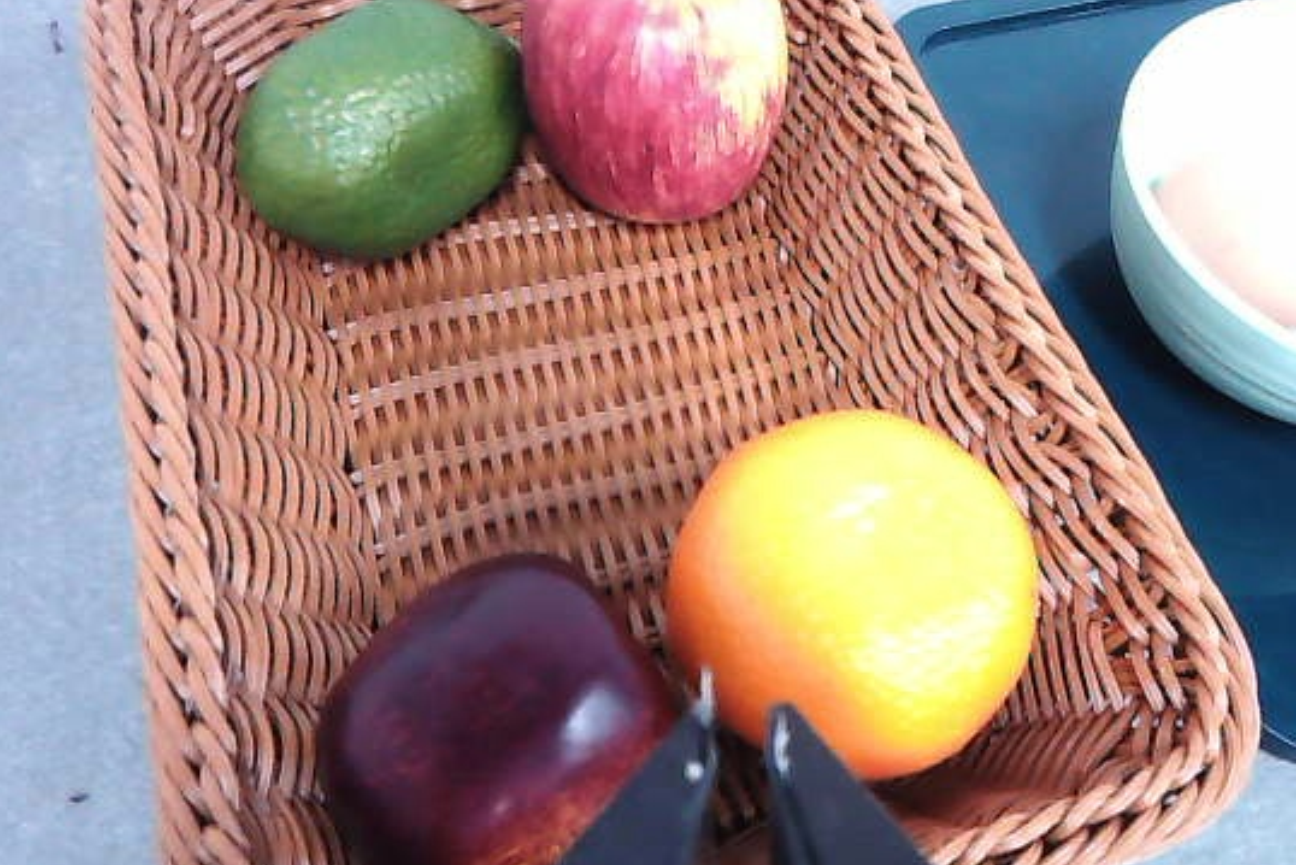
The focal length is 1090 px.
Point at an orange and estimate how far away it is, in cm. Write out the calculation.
Position in the image: (851, 581)
Endpoints: (681, 534), (1028, 642)
Apparent size = √((1028 − 681)² + (642 − 534)²) = 363 px
Actual size ≈ 7.2 cm
Distance from the camera = focal length × actual size / apparent size = 1090 × 7.2 / 363 = 21.6 cm
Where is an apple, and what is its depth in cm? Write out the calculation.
Position in the image: (654, 20)
Endpoints: (523, 69), (786, 69)
Apparent size = 786 − 523 = 263 px
Actual size ≈ 6.7 cm
Distance from the camera = focal length × actual size / apparent size = 1090 × 6.7 / 263 = 27.8 cm
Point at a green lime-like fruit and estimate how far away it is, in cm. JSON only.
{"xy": [379, 128], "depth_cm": 26.8}
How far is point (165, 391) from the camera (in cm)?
22.1
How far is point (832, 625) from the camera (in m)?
0.204
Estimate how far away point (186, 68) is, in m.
0.290
